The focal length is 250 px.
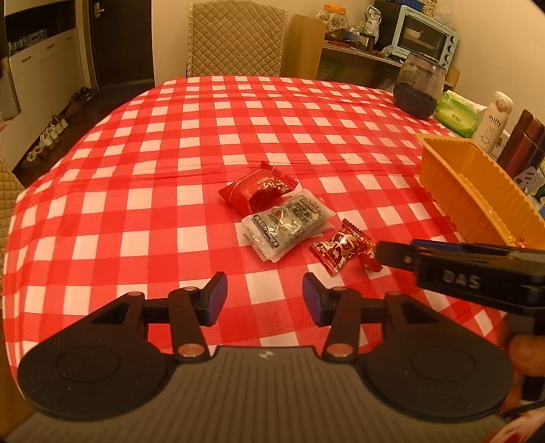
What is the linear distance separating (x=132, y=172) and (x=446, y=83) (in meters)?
1.57

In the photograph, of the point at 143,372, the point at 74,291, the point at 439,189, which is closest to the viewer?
the point at 143,372

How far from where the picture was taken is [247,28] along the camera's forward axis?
2.870ft

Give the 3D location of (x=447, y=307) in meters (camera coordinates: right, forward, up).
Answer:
(0.182, 0.194, -0.092)

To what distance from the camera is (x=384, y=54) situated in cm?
97.7

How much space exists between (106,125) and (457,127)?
830 millimetres

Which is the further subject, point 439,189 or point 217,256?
point 439,189

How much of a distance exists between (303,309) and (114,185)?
236 mm

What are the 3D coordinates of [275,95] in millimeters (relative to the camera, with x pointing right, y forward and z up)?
(20, 470, 241)

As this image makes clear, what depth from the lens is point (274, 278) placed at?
0.20 meters

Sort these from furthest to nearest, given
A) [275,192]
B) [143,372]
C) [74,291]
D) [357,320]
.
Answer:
1. [275,192]
2. [74,291]
3. [357,320]
4. [143,372]

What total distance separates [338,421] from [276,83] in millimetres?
593

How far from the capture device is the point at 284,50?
120.1 centimetres

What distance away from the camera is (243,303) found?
18.7 centimetres

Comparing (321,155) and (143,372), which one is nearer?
(143,372)

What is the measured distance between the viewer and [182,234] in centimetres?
22.4

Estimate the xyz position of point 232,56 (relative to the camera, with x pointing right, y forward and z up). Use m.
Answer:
(-0.146, 0.948, 0.691)

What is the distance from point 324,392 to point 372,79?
1649 millimetres

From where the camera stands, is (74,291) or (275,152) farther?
(275,152)

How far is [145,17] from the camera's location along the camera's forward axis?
1.80 meters

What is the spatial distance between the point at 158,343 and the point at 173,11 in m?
1.36

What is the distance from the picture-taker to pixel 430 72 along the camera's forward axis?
440 mm

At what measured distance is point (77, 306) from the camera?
15.9 cm
